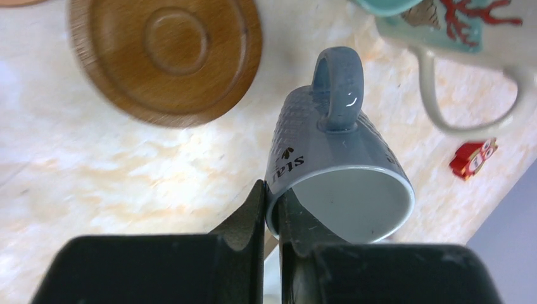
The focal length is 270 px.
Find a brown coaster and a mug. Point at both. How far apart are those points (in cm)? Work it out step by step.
Brown coaster: pixel (168, 52), depth ≈ 16.9 cm
Mug: pixel (332, 161), depth ≈ 10.9 cm
Offset across the image ≈ 11.0 cm
Depth offset = 16.9 - 10.9 = 6.0 cm
Total distance = √(offset across the image² + depth offset²) = √(11.0² + 6.0²) = 12.5 cm
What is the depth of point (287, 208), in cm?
10.2
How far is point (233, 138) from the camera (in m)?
0.222
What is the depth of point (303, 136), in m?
0.126
